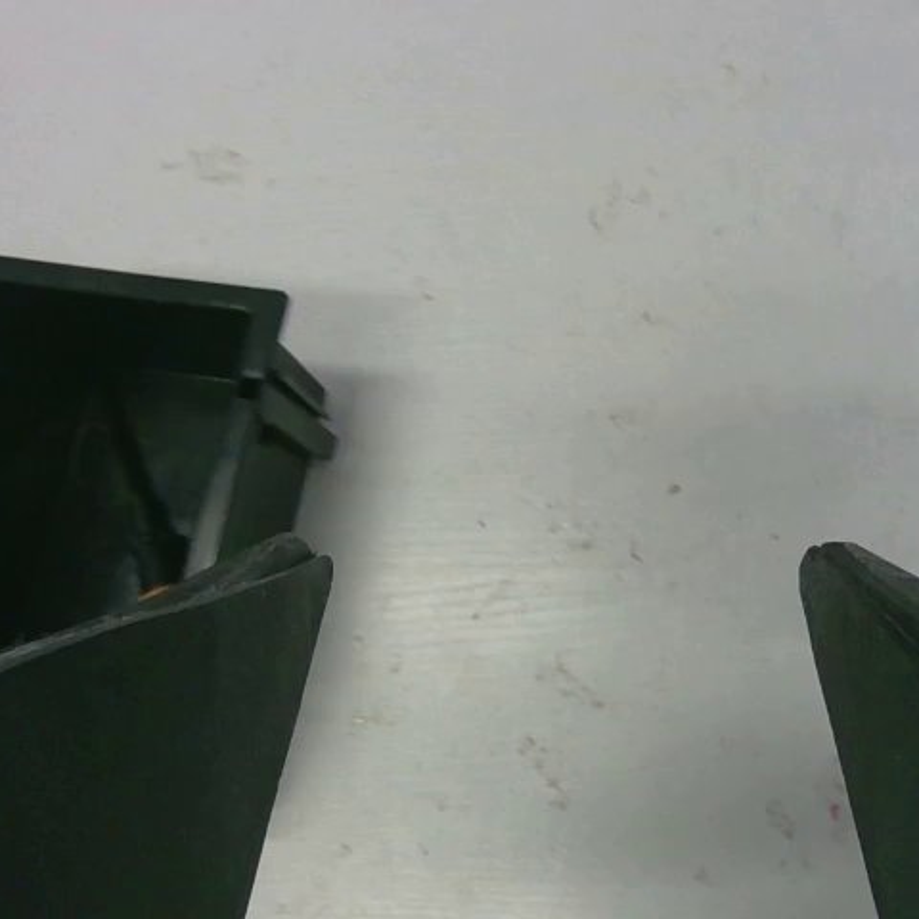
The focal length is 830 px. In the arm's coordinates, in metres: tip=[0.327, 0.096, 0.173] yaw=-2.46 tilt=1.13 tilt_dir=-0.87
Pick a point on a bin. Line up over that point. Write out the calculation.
Bin: at (115, 291)
Where the gripper would land: (583, 624)
Error right in the picture ~ -0.151 m
Error up in the picture ~ 0.101 m
Picture right, in the arm's axes = (cos(yaw), sin(yaw)) = (cos(-2.46), sin(-2.46)) = (-0.777, -0.630)
Picture up, in the arm's axes = (-sin(yaw), cos(yaw)) = (0.630, -0.777)
Move = error right * picture right + error up * picture up = -0.151 * (-0.777, -0.630) + 0.101 * (0.630, -0.777) = (0.181, 0.017) m
Target = tip + move = (0.327, 0.096) + (0.181, 0.017) = (0.508, 0.113) m
Length of the move = sqrt(0.181**2 + 0.017**2) = 0.182 m
Lined up already (within 0.02 m)? 0.182 >= 0.02, so no
